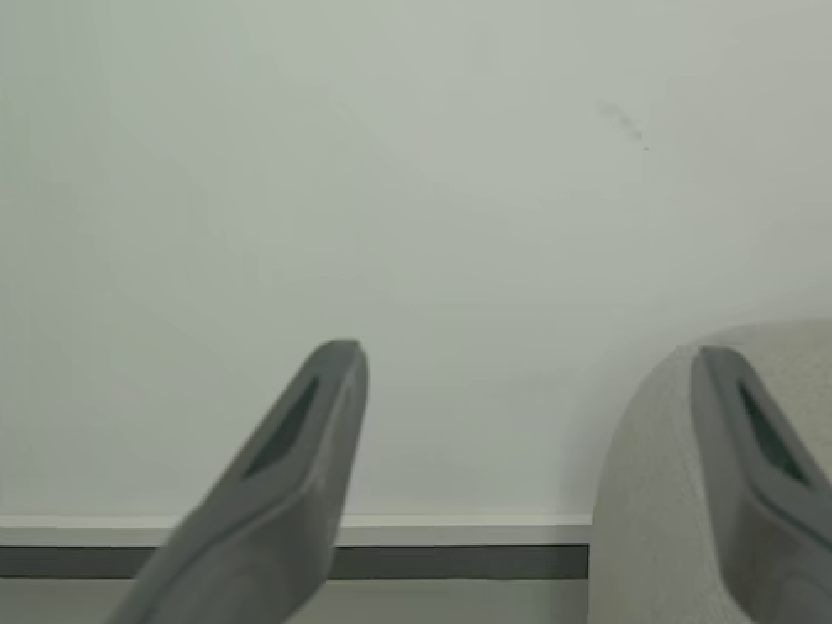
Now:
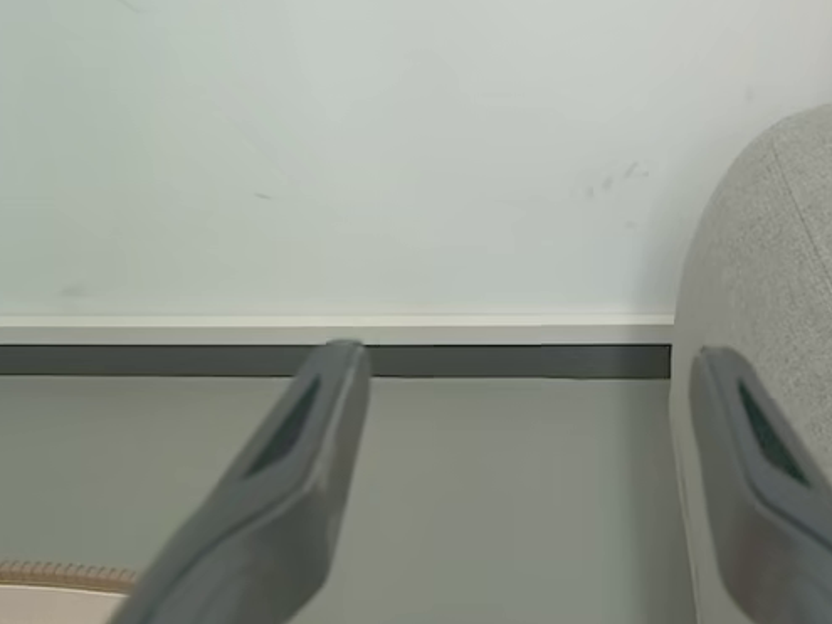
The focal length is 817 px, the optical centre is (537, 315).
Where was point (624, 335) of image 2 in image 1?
[545, 536]
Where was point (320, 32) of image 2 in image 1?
[252, 251]
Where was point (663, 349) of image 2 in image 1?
[581, 548]
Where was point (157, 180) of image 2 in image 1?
[80, 383]
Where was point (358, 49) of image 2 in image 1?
[289, 266]
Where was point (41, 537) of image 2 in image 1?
out of view
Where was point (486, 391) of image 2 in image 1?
[406, 593]
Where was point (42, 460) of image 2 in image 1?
out of view
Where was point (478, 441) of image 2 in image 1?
out of view
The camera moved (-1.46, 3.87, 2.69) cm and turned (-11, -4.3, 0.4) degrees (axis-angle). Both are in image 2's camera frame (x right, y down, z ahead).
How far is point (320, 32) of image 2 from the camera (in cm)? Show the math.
Same point in image 1: (252, 251)
Lens distortion: small
Without the rotation = (252, 251) rotated by (11, 4.3, -0.4) degrees = (310, 94)
Disparity in y = 94 − 32 = 62 px
Pixels from centre = 94 − 315 = -221 px
Depth = (focal length × move down − pixels from centre × move ahead) ÷ disparity = (817 × 3.87 − (-221) × 2.69) ÷ 62 = (3161.79 − (-594.49)) ÷ 62 = 3756.28 ÷ 62 = 60.6 cm
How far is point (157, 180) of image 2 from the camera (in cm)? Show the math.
Same point in image 1: (80, 383)
Lens distortion: small
Without the rotation = (80, 383) rotated by (11, 4.3, -0.4) degrees = (157, 229)
Disparity in y = 229 − 180 = 49 px
Pixels from centre = 229 − 315 = -86 px
Depth = (focal length × move down − pixels from centre × move ahead) ÷ disparity = (817 × 3.87 − (-86) × 2.69) ÷ 49 = (3161.79 − (-231.34)) ÷ 49 = 3393.13 ÷ 49 = 69.2 cm
